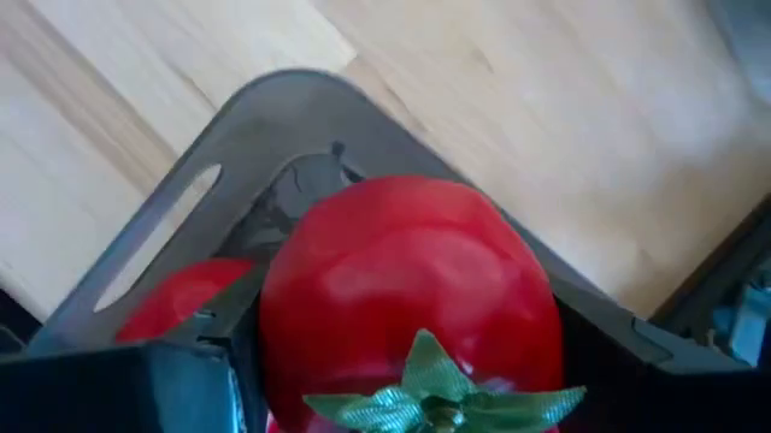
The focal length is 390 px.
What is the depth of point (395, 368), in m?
0.07
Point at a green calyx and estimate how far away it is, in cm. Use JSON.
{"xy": [437, 403], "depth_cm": 6.2}
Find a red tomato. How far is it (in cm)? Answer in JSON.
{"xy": [405, 259], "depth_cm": 6.9}
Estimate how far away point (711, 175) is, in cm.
21.5
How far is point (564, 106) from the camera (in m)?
0.20
